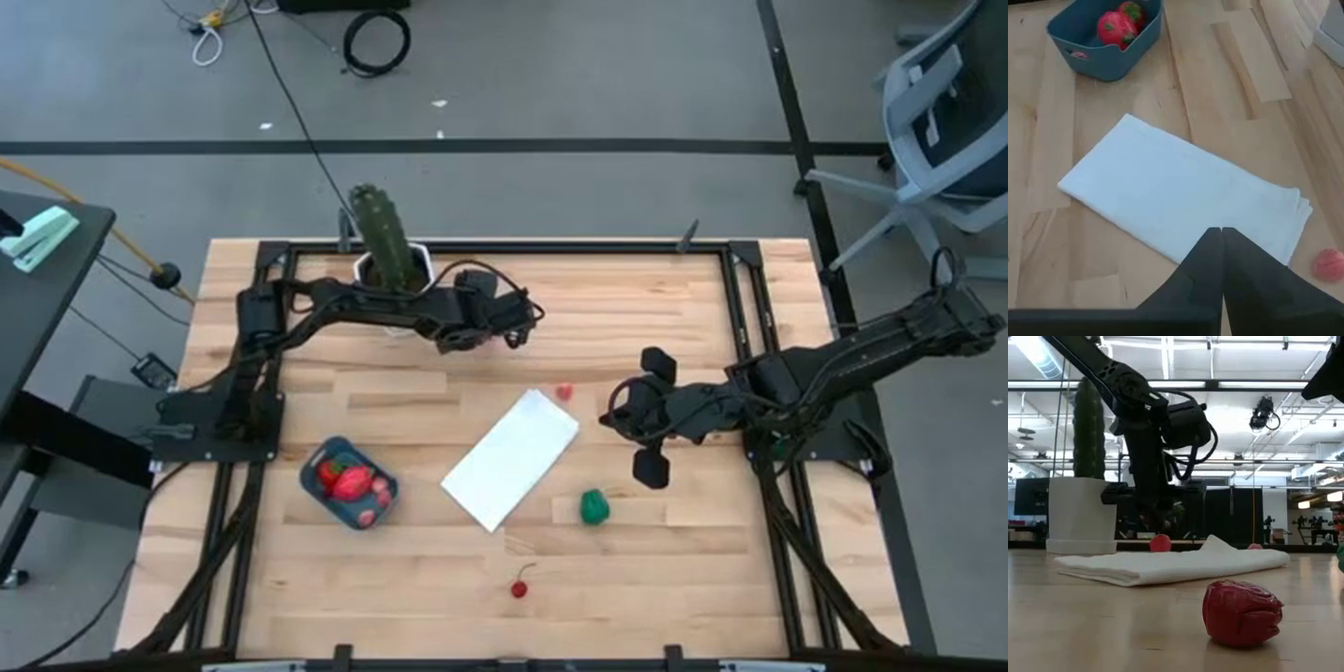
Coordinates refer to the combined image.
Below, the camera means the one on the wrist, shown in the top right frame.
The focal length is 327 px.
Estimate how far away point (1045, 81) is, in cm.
43.7
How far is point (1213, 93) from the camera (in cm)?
41.5
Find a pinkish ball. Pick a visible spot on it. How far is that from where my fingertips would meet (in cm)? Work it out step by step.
Where the fingertips would meet: pixel (1226, 237), depth ≈ 10.9 cm
Pinkish ball: pixel (1331, 264), depth ≈ 27.4 cm
Forward = object depth - fingertip depth = 27.4 - 10.9 = 16.5 cm
Right of the fingertips ≈ 10.5 cm
Down from the fingertips ≈ 5.1 cm
Straight-line distance = √(forward² + right² + down²) = √(16.5² + 10.5² + 5.1²) = 20.2 cm
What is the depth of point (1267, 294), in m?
0.064
